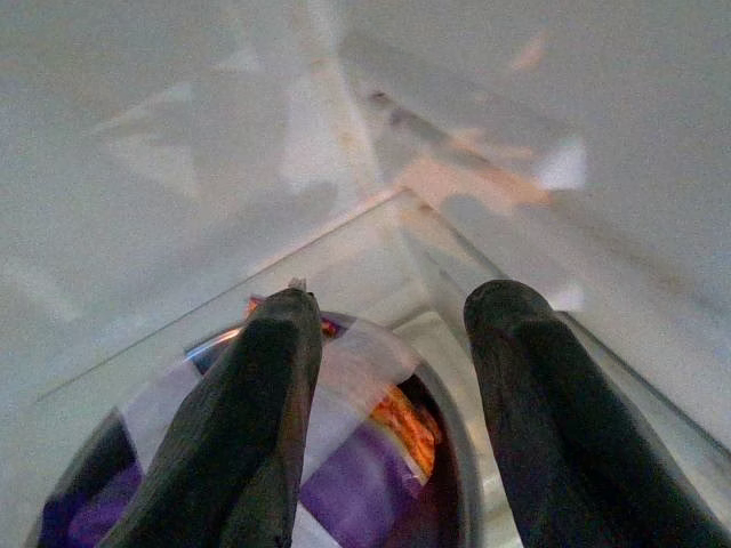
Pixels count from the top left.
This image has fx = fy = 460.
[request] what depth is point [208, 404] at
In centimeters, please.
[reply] Approximately 6cm
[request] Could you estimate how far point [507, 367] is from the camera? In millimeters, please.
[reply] Approximately 75mm
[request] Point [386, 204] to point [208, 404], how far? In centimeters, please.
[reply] Approximately 25cm
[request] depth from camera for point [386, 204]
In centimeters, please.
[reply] Approximately 31cm
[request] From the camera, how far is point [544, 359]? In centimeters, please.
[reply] Approximately 7cm
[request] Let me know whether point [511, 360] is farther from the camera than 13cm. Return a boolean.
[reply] False
